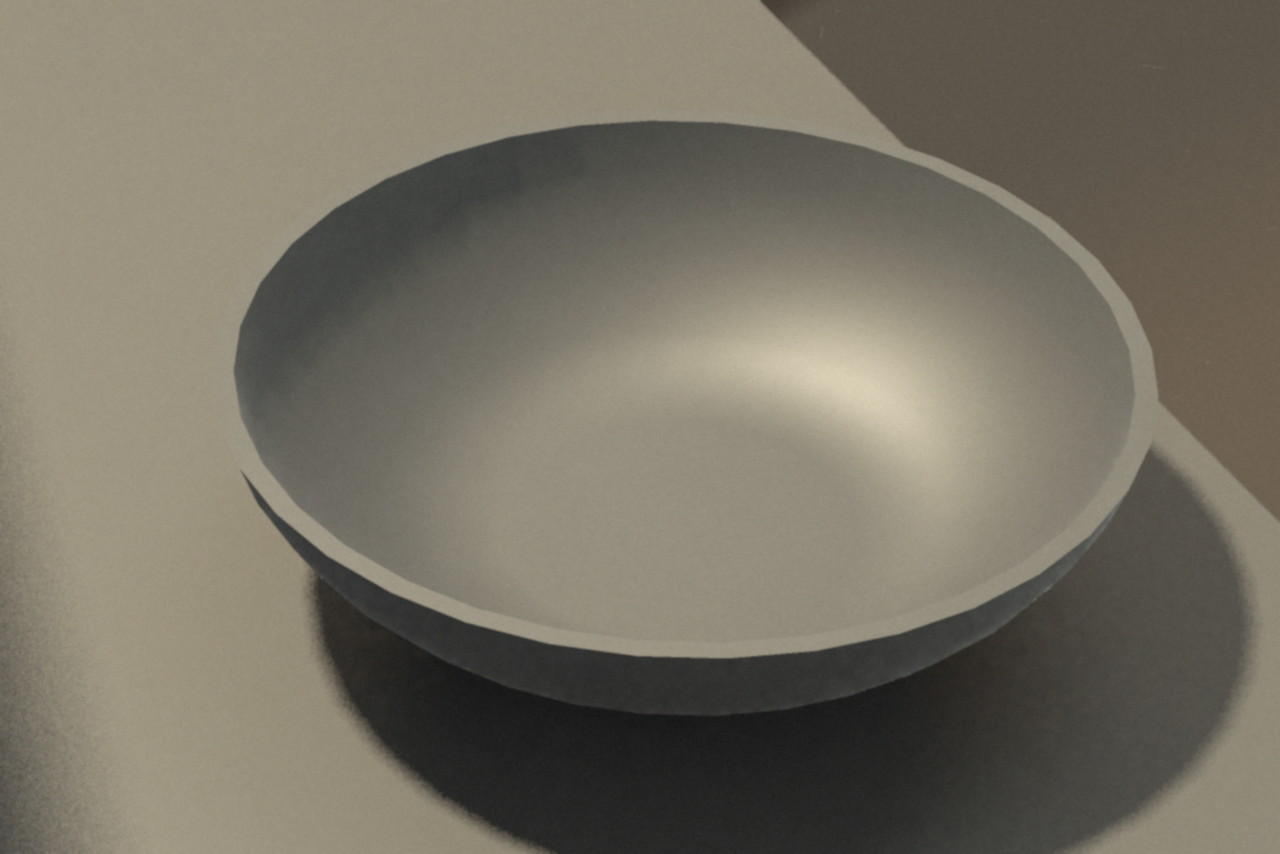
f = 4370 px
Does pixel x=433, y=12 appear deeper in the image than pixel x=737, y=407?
Yes
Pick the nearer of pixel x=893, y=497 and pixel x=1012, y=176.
Pixel x=893, y=497
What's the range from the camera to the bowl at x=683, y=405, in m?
0.613 m
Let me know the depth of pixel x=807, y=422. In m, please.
0.610 m
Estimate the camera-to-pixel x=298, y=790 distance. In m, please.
0.551 m
